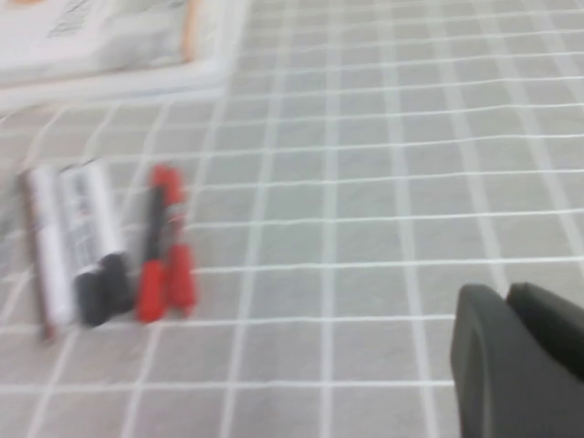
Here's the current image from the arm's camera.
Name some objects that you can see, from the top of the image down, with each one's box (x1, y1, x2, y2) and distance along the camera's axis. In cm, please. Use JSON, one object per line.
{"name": "white tray", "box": [0, 0, 248, 110], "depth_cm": 47.9}
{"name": "red pen", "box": [137, 164, 167, 323], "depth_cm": 31.2}
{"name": "red pen", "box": [165, 167, 196, 316], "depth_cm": 31.5}
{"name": "brown pencil", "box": [19, 169, 57, 340], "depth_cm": 38.8}

